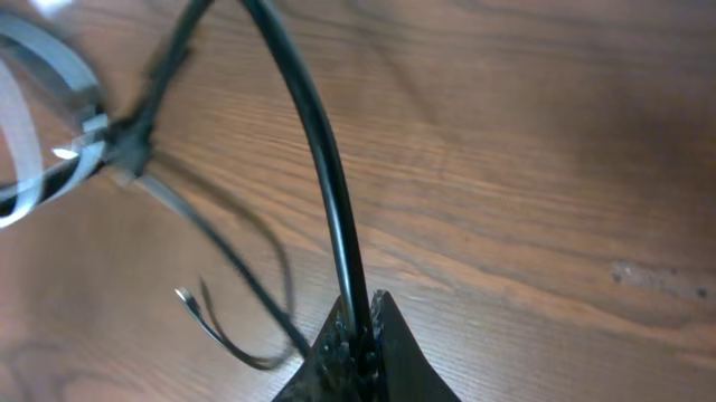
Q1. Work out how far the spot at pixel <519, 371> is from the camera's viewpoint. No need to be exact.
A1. ~0.25 m

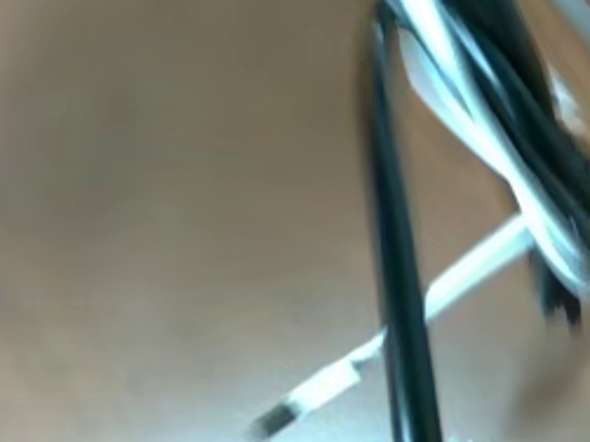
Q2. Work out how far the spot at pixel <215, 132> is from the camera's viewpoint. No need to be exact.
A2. ~0.34 m

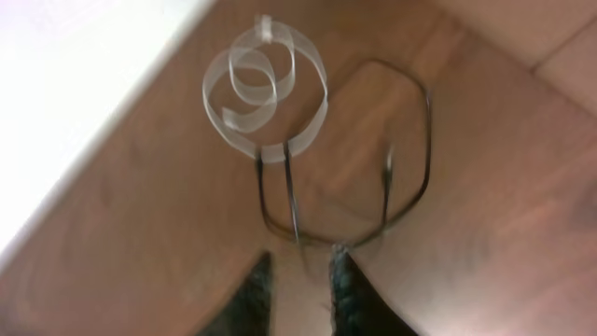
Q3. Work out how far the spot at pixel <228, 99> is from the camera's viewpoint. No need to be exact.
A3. ~0.46 m

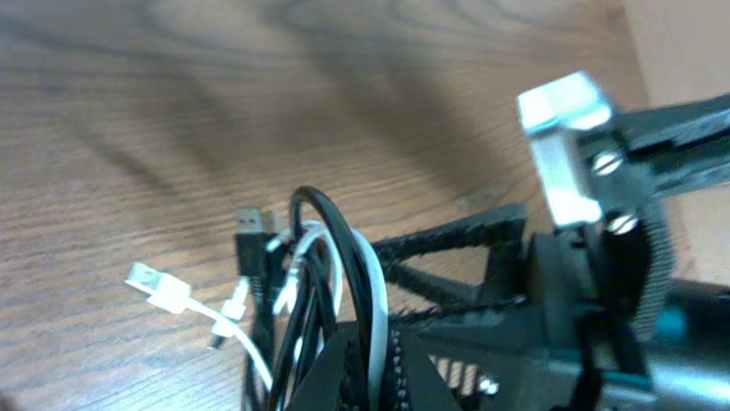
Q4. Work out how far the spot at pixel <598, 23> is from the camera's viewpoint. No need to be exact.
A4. ~0.68 m

